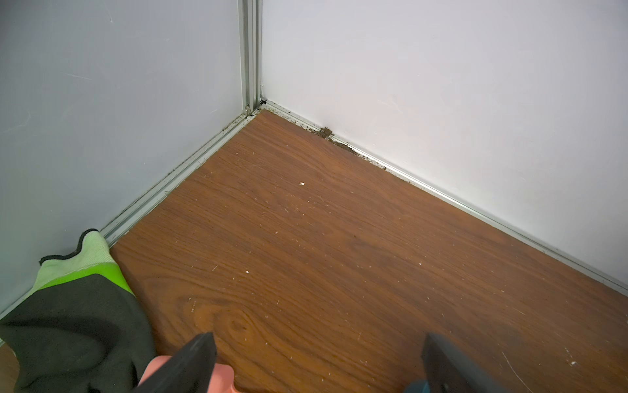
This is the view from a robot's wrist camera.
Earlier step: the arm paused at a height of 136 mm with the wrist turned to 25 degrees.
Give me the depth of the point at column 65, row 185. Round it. 26 centimeters
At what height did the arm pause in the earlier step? The arm paused at a height of 136 mm.
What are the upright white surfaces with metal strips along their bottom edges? Partition panels or walls
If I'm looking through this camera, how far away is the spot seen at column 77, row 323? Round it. 23 centimeters
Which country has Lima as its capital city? Peru
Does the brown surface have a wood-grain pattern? Yes, the brown surface has a wood-grain pattern.
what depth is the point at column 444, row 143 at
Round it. 43 centimeters
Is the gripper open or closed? The gripper is open.
